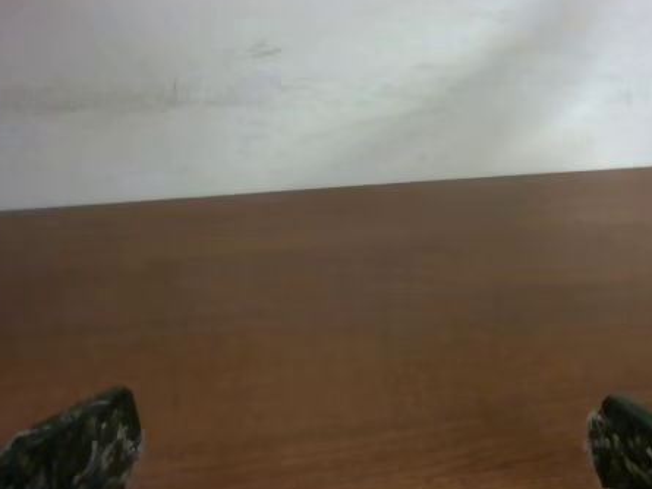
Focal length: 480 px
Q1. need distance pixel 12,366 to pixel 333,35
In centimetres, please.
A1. Roughly 44 cm in a straight line.

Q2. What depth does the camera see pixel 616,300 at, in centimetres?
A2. The depth is 38 cm.

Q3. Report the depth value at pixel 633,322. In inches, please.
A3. Close to 14 in.

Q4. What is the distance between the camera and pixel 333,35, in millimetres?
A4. That's 546 mm.

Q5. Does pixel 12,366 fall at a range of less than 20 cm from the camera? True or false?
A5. False.

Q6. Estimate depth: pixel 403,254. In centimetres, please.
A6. I'd say 47 cm.

